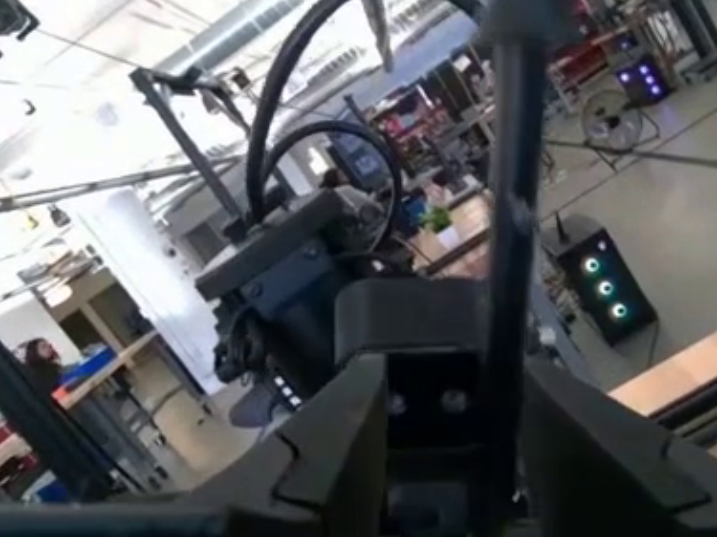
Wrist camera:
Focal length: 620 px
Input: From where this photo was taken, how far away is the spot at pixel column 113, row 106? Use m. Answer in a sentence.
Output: The distance between the camera and the spot at pixel column 113, row 106 comes out to 5.08 m.
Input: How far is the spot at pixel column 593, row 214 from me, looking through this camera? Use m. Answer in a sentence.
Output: Looking through the camera, the spot at pixel column 593, row 214 is about 4.43 m away.
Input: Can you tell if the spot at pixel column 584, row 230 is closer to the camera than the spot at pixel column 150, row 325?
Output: Yes
